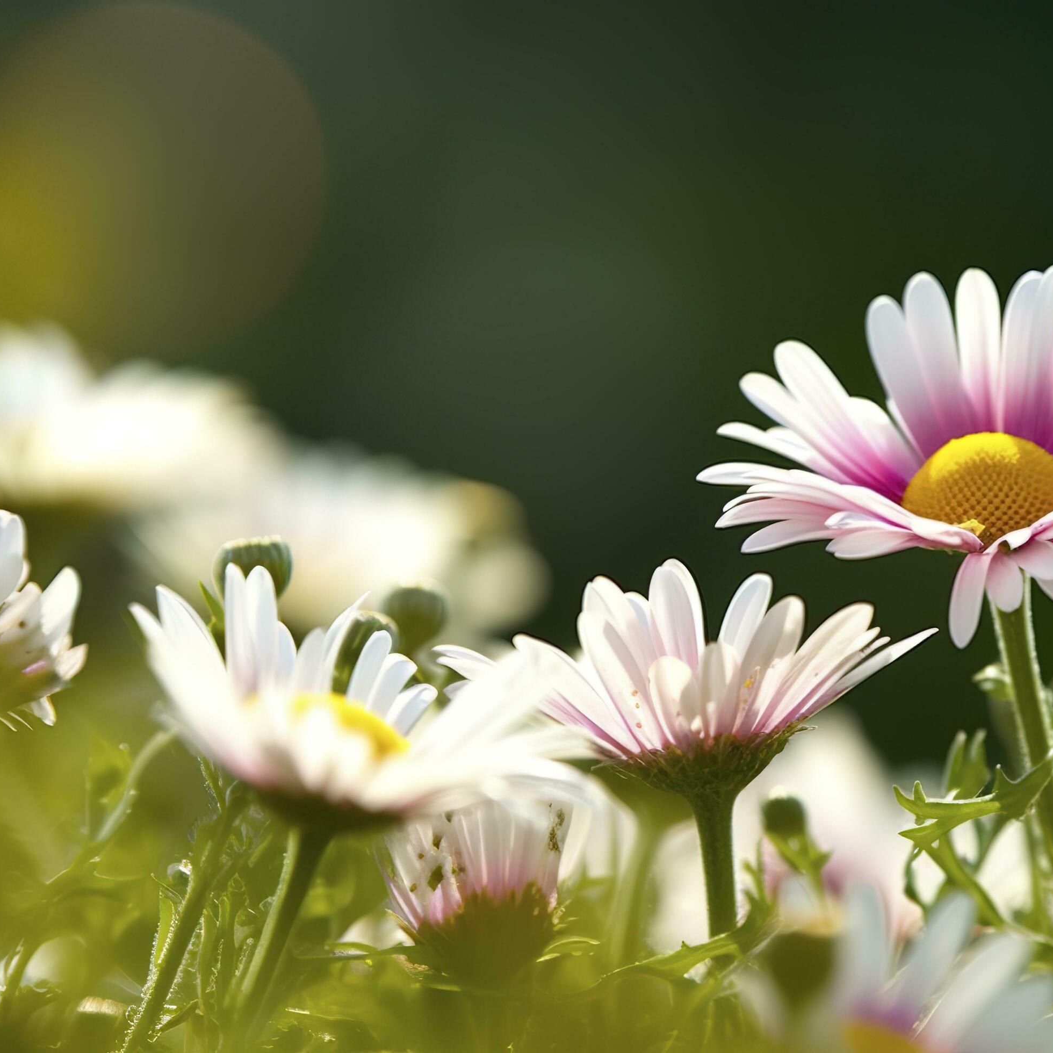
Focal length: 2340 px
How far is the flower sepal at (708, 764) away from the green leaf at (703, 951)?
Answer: 23 mm
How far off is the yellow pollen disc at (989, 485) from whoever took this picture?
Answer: 230 mm
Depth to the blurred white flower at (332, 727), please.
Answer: 175 mm
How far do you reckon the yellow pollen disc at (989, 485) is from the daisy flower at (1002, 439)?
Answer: 8 mm
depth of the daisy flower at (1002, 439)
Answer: 236 mm
